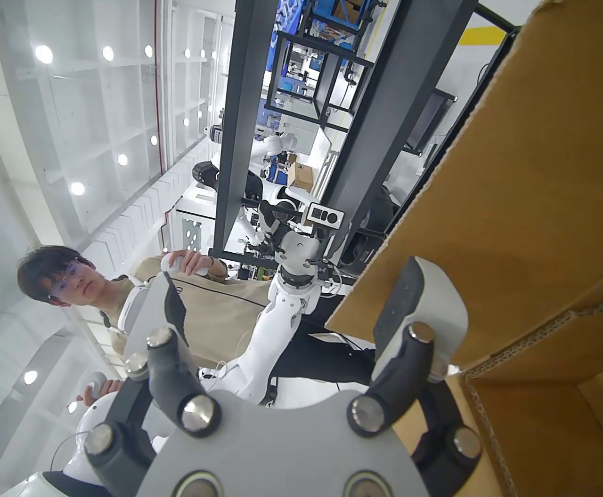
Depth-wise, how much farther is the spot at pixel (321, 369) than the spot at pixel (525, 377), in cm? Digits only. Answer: 65.5
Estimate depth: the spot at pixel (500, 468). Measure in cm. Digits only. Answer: 12.4
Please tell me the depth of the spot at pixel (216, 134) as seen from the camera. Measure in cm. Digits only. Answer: 54.9
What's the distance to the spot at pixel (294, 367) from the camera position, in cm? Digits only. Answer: 80.8
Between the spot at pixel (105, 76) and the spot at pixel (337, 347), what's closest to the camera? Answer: spot at pixel (337, 347)
